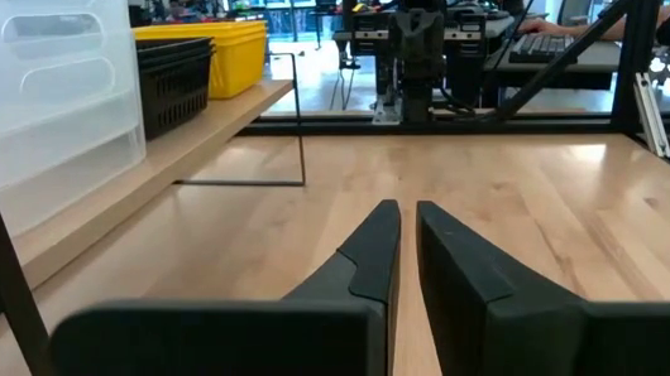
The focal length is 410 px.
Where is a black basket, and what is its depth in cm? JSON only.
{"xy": [173, 59], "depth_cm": 31.2}
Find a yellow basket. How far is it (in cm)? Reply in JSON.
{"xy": [238, 61], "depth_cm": 43.4}
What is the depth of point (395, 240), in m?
0.081
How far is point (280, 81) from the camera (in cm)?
52.7
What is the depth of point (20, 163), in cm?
18.1
